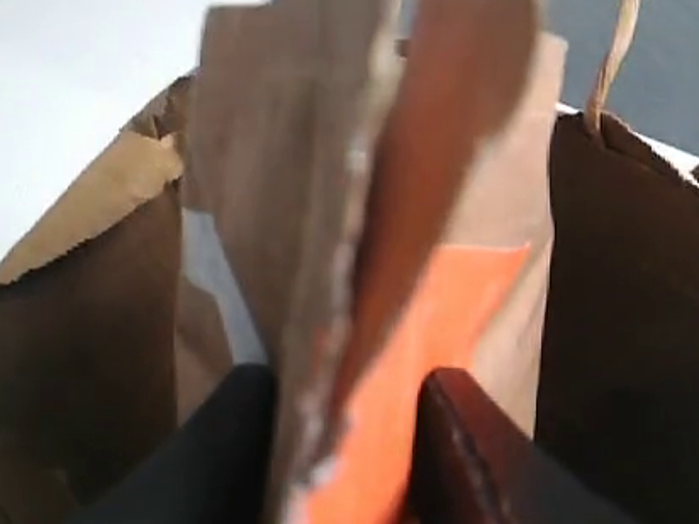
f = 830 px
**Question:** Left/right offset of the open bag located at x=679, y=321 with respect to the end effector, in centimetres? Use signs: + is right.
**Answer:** 8.6

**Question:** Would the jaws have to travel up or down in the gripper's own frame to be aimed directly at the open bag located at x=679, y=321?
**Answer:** down

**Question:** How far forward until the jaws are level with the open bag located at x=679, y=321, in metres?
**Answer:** 0.091

